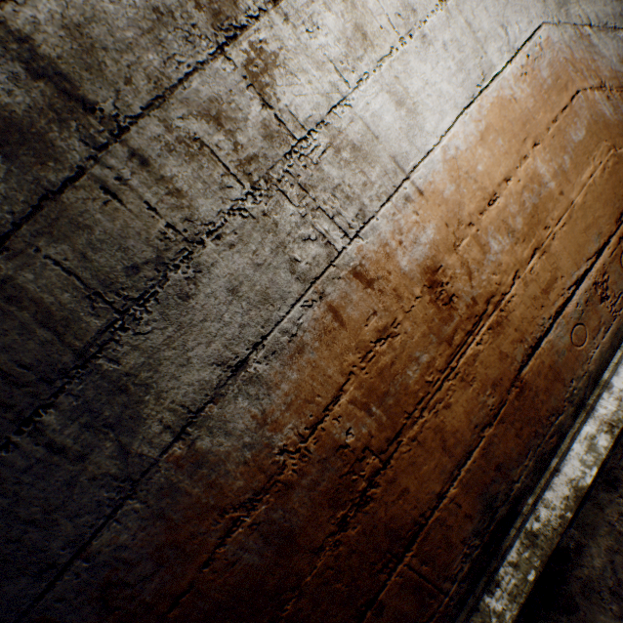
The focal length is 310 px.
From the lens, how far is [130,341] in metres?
0.88

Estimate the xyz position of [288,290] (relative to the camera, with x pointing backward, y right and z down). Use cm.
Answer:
(-102, -8, -7)

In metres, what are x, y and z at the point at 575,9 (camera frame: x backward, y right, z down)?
(-1.39, 1.18, -1.35)

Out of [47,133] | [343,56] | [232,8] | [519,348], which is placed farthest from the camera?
[519,348]

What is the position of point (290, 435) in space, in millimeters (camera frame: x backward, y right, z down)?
(-1049, -71, 414)

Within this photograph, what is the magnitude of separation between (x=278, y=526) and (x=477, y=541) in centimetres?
92

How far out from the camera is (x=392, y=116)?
1119 mm

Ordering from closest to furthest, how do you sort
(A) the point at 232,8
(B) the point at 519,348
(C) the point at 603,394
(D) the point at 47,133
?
(D) the point at 47,133 < (A) the point at 232,8 < (B) the point at 519,348 < (C) the point at 603,394

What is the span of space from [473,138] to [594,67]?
83cm

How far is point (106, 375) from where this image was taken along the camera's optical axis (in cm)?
87

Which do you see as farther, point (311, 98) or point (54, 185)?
point (311, 98)

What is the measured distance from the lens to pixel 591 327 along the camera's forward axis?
1.53 m

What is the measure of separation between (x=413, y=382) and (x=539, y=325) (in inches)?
27.6

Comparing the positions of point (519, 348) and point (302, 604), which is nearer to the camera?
point (302, 604)

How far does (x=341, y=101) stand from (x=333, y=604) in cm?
177

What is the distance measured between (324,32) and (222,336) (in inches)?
40.8

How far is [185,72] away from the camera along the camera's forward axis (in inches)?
34.5

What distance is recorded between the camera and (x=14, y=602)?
821 millimetres

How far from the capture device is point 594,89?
1458 millimetres

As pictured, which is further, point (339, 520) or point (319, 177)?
point (339, 520)

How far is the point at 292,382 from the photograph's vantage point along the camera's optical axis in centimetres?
104

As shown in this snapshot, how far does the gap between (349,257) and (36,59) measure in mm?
948

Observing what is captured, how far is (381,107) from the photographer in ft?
3.62
